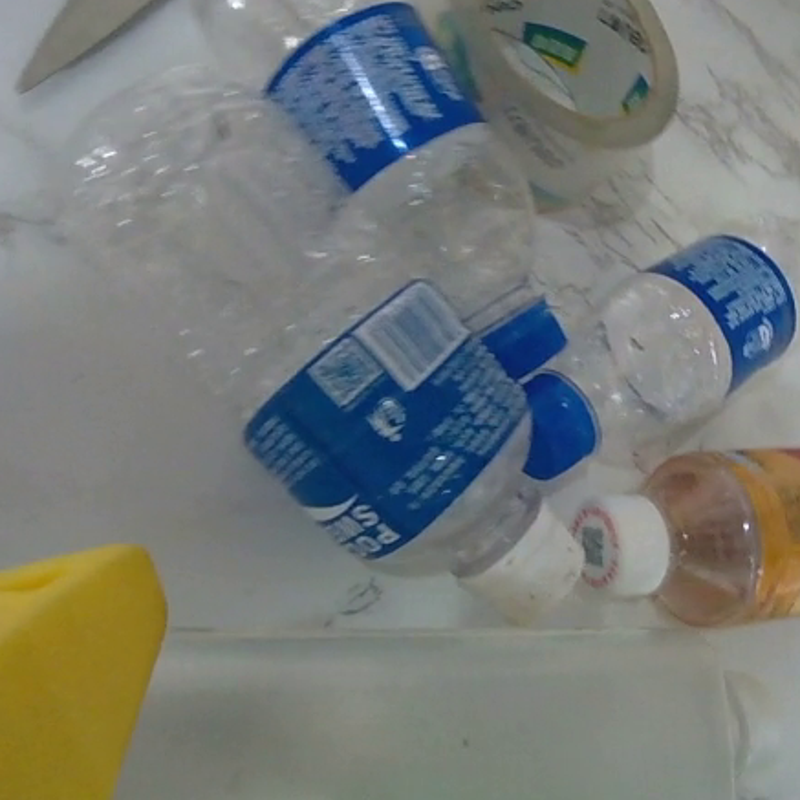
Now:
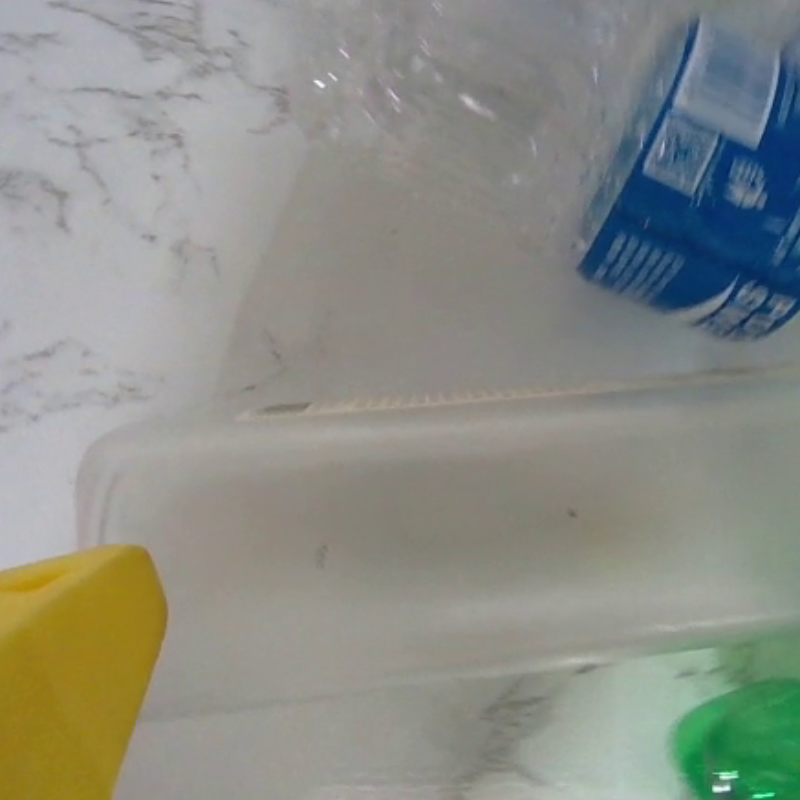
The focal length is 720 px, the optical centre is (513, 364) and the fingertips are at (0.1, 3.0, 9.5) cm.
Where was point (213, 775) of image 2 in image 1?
out of view
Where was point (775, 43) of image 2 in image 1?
[465, 310]
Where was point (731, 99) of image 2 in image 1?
[405, 347]
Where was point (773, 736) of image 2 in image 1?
out of view
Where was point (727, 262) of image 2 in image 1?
[352, 477]
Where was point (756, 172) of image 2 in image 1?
[399, 414]
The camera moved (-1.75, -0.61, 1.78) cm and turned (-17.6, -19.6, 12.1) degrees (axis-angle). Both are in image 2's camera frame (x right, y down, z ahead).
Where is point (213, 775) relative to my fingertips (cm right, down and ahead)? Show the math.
Same point in image 1: out of view, so can't triangulate
Estimated depth: about 17.9 cm
Right of the camera: about -7.6 cm
Down from the camera: about 10.4 cm
From the fingertips = (right, down, depth) - fingertips = (-7.6, 10.4, 17.9) - (0.1, 3.0, 9.5) = (-7.7, 7.4, 8.4) cm
Would closing now pinch that exact spot? no
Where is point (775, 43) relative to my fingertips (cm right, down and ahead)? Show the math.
Same point in image 1: (465, 310)
Lens distortion: small
Without the rotation = (465, 310) rotated by (17.6, 19.6, -12.1) degrees = (685, 53)
Shift in x = 685 - 775 = -90 px
Pixels from centre = 685 - 513 = 172 px
Depth = (focal length * move right - pixels from centre * move ahead) / shift = (720 * (-1.75) - 172 * 1.78) / (-90) = (-1260 - 306.16) / (-90) = -1566.16 / (-90) = 17.4 cm
Right of the camera: about 6.4 cm
Down from the camera: about -7.9 cm
From the fingertips = (right, down, depth) - fingertips = (6.4, -7.9, 17.4) - (0.1, 3.0, 9.5) = (6.3, -10.9, 7.9) cm
Would closing now pinch that exact spot? no
